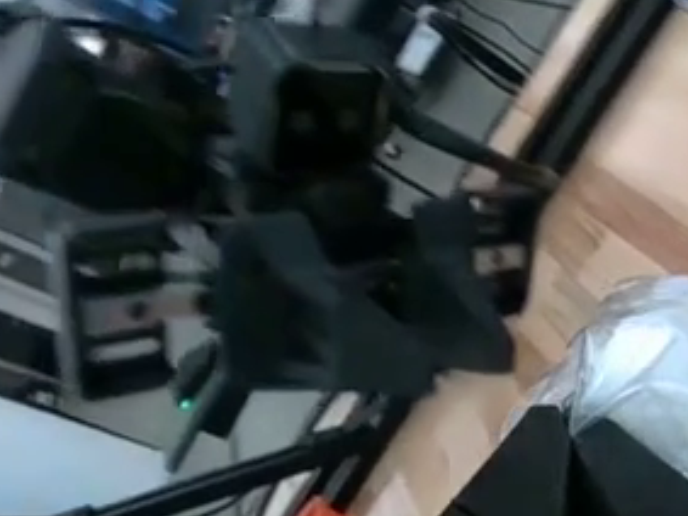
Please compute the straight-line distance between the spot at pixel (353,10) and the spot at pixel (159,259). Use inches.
32.9 in
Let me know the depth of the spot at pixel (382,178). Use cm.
30.6 cm
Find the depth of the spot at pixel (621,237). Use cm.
53.8 cm
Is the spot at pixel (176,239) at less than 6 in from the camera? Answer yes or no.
no
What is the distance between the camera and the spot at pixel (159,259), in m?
0.265 m
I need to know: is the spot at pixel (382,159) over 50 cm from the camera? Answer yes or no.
no
